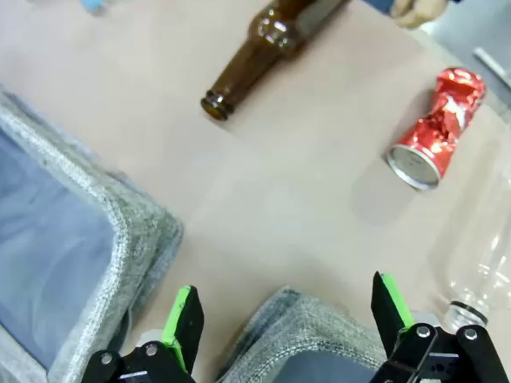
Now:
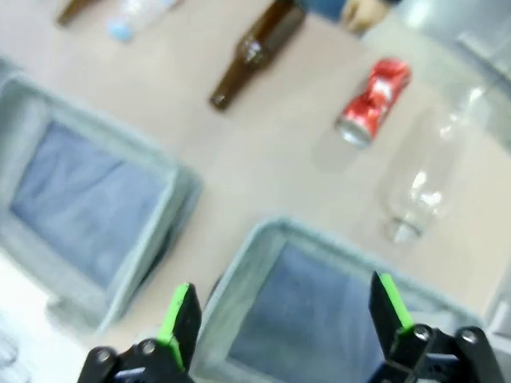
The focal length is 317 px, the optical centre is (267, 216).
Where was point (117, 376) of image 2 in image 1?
on the gripper
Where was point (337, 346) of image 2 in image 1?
out of view
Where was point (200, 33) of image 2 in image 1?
[203, 6]
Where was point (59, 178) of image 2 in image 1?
out of view
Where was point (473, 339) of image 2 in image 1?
on the gripper
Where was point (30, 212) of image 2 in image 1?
out of view
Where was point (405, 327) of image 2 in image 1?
on the gripper
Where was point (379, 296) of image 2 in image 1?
on the gripper
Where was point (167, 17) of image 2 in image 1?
out of view
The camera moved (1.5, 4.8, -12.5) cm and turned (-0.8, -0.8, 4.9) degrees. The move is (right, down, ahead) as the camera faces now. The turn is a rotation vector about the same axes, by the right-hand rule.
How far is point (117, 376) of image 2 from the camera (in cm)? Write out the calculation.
Match in image 1: it moves with the camera, so can't triangulate
Estimated depth ≈ 8.5 cm
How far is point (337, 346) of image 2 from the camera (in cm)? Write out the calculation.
Match in image 1: out of view, so can't triangulate
Estimated depth ≈ 33.8 cm
